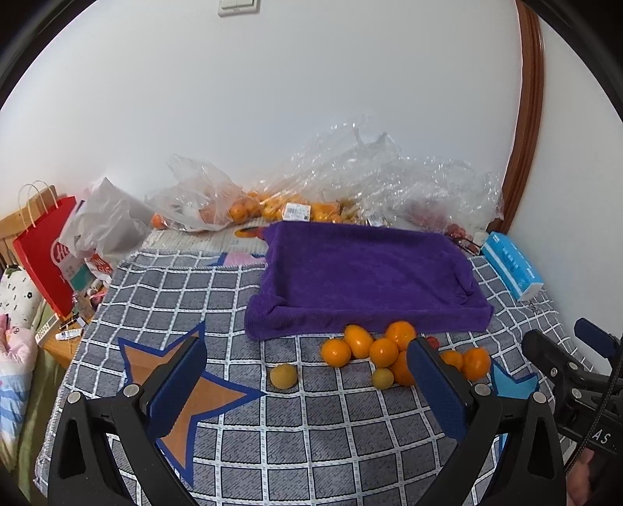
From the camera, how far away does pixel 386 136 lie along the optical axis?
1.531 ft

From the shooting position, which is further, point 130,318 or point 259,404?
point 130,318

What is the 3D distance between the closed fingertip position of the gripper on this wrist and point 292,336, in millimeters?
157

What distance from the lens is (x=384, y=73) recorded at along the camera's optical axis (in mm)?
371

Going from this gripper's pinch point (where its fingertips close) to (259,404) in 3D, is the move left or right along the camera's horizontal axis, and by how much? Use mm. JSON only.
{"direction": "left", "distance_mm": 47}

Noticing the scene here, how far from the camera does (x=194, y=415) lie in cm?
18.8

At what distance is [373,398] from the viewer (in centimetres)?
22.3

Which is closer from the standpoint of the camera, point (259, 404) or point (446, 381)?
point (446, 381)

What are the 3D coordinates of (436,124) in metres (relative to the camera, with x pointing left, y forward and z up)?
(-0.315, 0.441, 0.355)

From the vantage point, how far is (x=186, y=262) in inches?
14.42

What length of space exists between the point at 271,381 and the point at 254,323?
0.067 meters

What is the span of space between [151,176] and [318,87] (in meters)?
0.453

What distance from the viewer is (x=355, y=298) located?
33.4 centimetres

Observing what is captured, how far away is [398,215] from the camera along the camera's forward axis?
0.450m

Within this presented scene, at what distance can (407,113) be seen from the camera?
0.430 m

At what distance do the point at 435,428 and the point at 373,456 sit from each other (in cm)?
7.5

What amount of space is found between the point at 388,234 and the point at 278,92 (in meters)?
0.374

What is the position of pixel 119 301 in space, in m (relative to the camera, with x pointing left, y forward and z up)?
(0.287, 0.281, -0.047)

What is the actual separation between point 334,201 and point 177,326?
0.378 m

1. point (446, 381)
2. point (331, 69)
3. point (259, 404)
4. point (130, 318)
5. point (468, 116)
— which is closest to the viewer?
point (446, 381)

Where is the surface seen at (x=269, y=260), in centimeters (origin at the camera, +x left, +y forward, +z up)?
(5.7, 35.8, 1.6)

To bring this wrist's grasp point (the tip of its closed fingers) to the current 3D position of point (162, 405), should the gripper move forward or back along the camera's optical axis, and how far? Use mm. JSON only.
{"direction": "back", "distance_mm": 70}

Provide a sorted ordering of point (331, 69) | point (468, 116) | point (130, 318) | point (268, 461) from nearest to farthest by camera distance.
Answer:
1. point (268, 461)
2. point (130, 318)
3. point (331, 69)
4. point (468, 116)

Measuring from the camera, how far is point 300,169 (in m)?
0.444

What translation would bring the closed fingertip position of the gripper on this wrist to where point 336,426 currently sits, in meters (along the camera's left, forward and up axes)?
(-0.028, 0.065, -0.117)

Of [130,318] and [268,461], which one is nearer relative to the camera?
[268,461]

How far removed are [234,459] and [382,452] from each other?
13.7 cm
